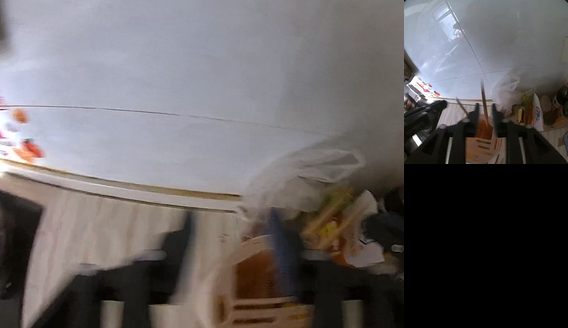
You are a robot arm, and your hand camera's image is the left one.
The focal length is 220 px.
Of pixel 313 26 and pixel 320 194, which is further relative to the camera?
pixel 320 194

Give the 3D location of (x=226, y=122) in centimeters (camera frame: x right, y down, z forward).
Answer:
(3.0, -5.2, 27.3)

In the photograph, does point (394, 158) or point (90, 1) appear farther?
point (394, 158)

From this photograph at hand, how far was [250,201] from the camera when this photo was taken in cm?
38.3

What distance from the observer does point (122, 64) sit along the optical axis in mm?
217

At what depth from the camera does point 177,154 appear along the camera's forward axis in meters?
0.33

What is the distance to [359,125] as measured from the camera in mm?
245

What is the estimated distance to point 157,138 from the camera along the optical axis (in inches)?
12.19

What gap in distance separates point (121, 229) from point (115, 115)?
0.23 meters

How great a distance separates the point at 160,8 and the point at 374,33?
21.5 centimetres

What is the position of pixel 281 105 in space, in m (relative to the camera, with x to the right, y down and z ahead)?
(0.092, -0.069, 0.242)

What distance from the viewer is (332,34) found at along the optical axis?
0.527 ft

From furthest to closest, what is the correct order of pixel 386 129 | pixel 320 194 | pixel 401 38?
1. pixel 320 194
2. pixel 386 129
3. pixel 401 38

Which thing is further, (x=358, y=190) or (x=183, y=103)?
(x=358, y=190)

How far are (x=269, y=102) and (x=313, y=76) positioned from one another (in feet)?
0.20

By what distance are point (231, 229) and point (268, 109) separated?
25.6 cm

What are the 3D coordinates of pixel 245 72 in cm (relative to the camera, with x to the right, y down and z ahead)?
(4.4, -9.5, 21.3)

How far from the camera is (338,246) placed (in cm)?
28.9

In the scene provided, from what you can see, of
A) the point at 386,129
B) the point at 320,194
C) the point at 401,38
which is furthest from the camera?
the point at 320,194

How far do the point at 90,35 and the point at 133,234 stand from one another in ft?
1.13

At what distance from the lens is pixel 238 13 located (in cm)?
16.4

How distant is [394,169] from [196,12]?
0.42 m

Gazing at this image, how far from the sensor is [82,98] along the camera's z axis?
25.8 cm
